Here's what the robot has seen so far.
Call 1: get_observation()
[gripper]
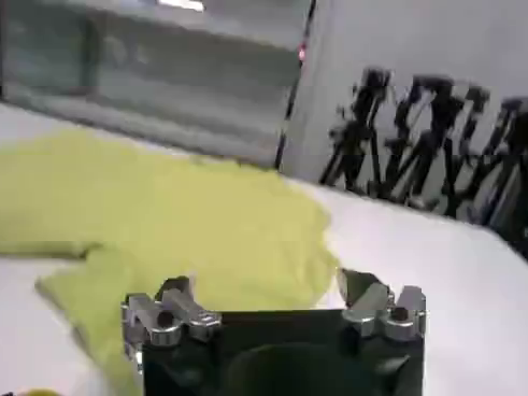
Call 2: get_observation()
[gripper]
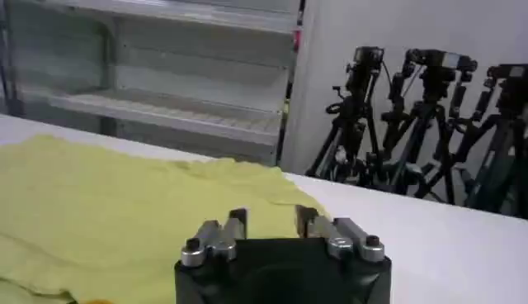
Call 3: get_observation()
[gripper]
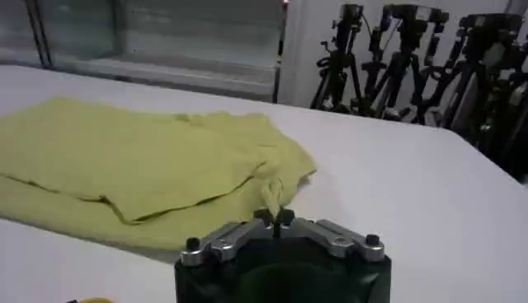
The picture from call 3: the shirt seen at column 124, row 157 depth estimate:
359 mm
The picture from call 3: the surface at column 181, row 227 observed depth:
255 mm
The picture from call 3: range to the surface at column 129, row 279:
202 mm
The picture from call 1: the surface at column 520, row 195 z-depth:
1134 mm
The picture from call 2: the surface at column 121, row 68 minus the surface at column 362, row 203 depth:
942 mm
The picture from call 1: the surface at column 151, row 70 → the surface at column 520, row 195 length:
1331 mm
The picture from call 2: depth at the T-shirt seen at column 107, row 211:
297 mm
